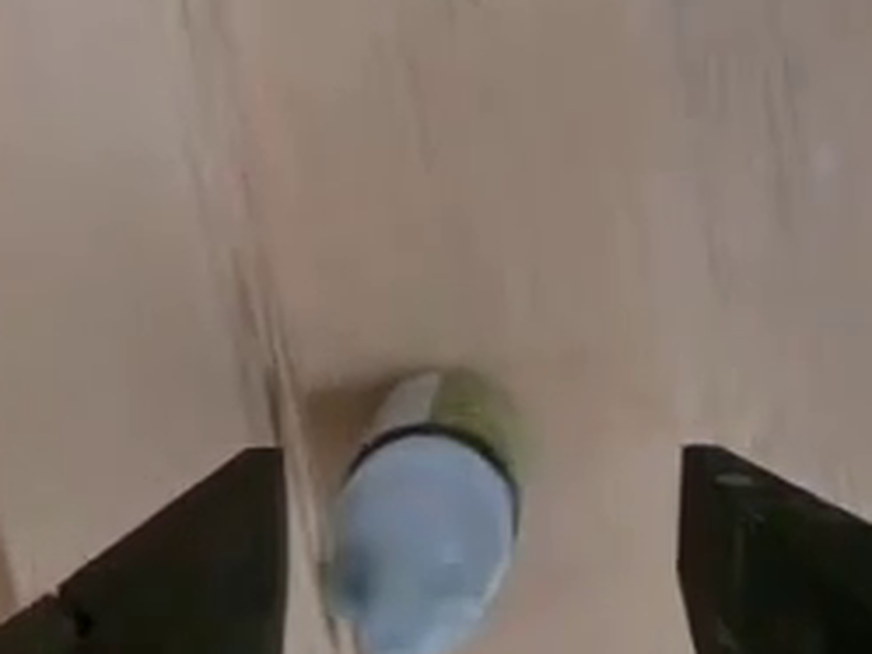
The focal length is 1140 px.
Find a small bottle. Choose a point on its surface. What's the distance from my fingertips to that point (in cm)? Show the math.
Where the fingertips would meet: pixel (495, 490), depth ≈ 10.9 cm
Small bottle: pixel (425, 505), depth ≈ 10.9 cm
Forward = object depth − fingertip depth = 10.9 − 10.9 = 0.0 cm
Right of the fingertips ≈ -0.7 cm
Down from the fingertips ≈ 0.2 cm
Straight-line distance = √(forward² + right² + down²) = √(0.0² + (-0.7)² + 0.2²) = 0.7 cm
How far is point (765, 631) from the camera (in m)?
0.085
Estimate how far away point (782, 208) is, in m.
0.131
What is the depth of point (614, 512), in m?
0.141
